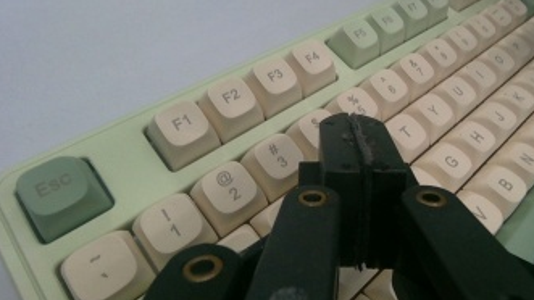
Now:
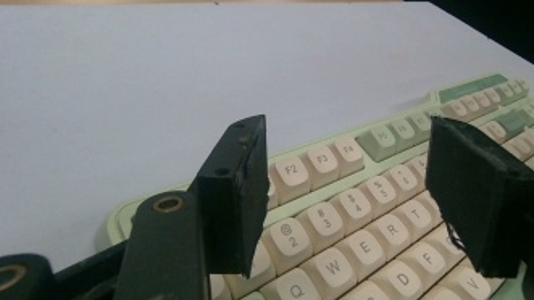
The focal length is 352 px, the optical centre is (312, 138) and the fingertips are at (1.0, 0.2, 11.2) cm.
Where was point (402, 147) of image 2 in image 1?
[388, 45]
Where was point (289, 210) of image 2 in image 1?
[233, 150]
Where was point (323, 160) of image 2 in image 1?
[276, 77]
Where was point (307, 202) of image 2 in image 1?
[258, 136]
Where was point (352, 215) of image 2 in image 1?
[316, 145]
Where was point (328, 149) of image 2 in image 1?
[283, 61]
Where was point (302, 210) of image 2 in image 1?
[249, 148]
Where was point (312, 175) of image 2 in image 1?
[262, 99]
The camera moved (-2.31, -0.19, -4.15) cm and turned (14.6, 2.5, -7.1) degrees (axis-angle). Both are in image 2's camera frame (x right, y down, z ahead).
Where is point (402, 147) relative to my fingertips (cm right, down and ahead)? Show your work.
Match in image 1: (388, 45)
Lens distortion: small
Corrected for the turn = (388, 45) rotated by (-14.6, -2.5, 7.1) degrees = (375, 146)
Disparity in x = 375 − 402 = -27 px
Pixels from centre = 375 − 312 = 63 px
Depth = (focal length × move right − pixels from centre × move ahead) / disparity = (352 × (-2.31) − 63 × (-4.15)) / (-27) = (-813.12 − (-261.45)) / (-27) = -551.67 / (-27) = 20.4 cm
Right of the camera = (x − centre x) × depth / focal length = (402 − 312) × 20.4 / 352 = 5.2 cm
Down from the camera = (y − centre y) × depth / focal length = (147 − 138) × 20.4 / 352 = 0.5 cm
From the fingertips = (right, down, depth) − fingertips = (5.2, 0.5, 20.4) − (1.0, 0.2, 11.2) = (4.2, 0.3, 9.2) cm
Is that point where the fingertips would close? no
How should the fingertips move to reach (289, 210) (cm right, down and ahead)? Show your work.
Match in image 1: (233, 150)
Lens distortion: small
Corrected for the turn = (233, 150) rotated by (-14.6, -2.5, 7.1) degrees = (207, 231)
Disparity in x = 207 − 289 = -82 px
Pixels from centre = 207 − 312 = -105 px
Depth = (focal length × move right − pixels from centre × move ahead) / disparity = (352 × (-2.31) − (-105) × (-4.15)) / (-82) = (-813.12 − 435.75) / (-82) = -1248.87 / (-82) = 15.2 cm
Right of the camera = (x − centre x) × depth / focal length = (289 − 312) × 15.2 / 352 = -1.0 cm
Down from the camera = (y − centre y) × depth / focal length = (210 − 138) × 15.2 / 352 = 3.1 cm
From the fingertips = (right, down, depth) − fingertips = (-1.0, 3.1, 15.2) − (1.0, 0.2, 11.2) = (-2.0, 2.9, 4.0) cm
Is that point where the fingertips would close? no
